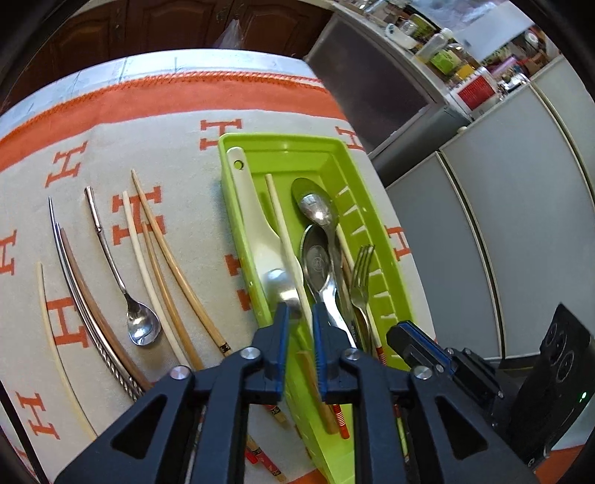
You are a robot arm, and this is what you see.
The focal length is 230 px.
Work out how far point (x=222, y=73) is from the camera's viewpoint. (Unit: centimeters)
Looks like 23.2 centimeters.

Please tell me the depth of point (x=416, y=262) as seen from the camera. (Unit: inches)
I'd say 22.2 inches.

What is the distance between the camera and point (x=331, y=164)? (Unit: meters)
Roughly 0.213 meters.

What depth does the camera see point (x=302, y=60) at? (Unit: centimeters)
About 71.8 centimeters.

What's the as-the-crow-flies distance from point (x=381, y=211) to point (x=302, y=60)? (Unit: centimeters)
My estimate is 89.9 centimeters.

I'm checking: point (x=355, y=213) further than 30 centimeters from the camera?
no

